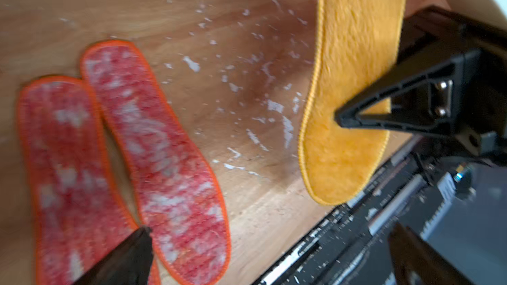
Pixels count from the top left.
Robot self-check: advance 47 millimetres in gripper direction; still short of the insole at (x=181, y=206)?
yes
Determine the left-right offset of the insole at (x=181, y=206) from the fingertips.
79 millimetres left
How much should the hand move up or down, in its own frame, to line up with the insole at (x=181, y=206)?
91 millimetres down
